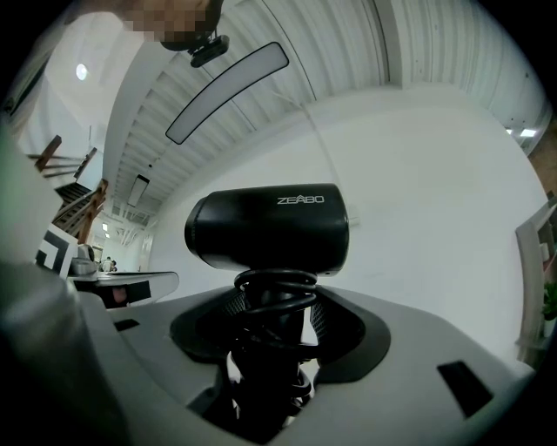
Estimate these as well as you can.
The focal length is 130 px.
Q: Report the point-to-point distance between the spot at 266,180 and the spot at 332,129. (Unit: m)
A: They're about 0.596m apart.
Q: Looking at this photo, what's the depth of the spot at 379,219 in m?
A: It's about 0.481m away.
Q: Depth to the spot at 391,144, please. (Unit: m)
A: About 0.544m.
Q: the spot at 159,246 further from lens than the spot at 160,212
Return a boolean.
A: false
